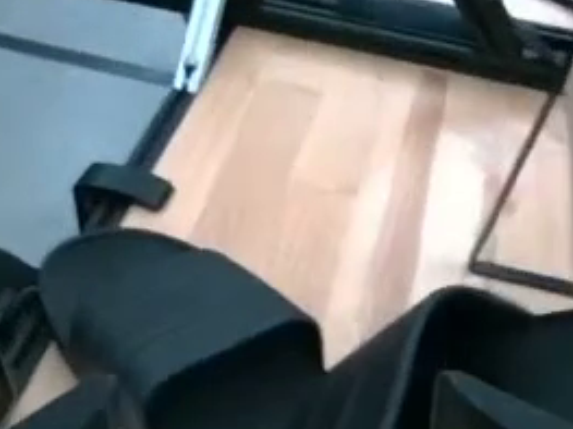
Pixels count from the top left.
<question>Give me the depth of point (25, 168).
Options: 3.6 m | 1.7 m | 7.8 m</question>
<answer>1.7 m</answer>
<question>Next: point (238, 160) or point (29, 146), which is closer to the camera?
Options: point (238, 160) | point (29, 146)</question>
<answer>point (238, 160)</answer>
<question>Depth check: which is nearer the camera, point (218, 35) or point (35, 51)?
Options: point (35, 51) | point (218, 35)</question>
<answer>point (218, 35)</answer>
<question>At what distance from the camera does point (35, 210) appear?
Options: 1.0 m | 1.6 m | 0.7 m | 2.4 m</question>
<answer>1.6 m</answer>
